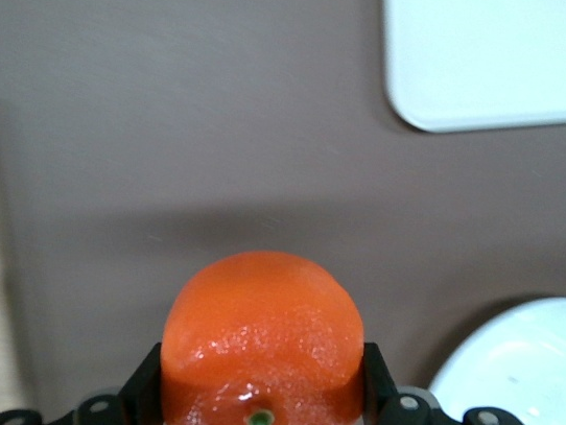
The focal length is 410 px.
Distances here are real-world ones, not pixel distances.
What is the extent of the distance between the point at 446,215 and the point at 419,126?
0.074m

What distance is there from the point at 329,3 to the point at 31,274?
26.3 cm

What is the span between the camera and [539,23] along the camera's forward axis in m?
0.298

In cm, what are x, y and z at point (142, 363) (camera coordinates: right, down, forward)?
(-4.8, 5.1, 13.9)

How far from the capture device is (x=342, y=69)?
0.912ft

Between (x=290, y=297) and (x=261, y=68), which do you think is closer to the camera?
(x=290, y=297)

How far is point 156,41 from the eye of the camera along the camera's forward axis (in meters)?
0.252

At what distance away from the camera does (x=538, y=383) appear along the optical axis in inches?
13.84

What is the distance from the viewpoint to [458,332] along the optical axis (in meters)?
0.334

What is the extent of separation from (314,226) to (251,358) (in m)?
0.179

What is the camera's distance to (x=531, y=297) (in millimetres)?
343

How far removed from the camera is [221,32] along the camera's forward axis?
0.259 meters

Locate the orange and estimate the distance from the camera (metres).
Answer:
[260, 337], 0.123 metres

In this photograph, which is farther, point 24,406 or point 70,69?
point 24,406

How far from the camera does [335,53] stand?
0.903 ft

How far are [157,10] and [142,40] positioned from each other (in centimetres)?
2.0

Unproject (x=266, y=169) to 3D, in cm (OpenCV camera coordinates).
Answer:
(-1.1, -3.0, 27.9)

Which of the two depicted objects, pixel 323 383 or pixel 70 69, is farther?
pixel 70 69
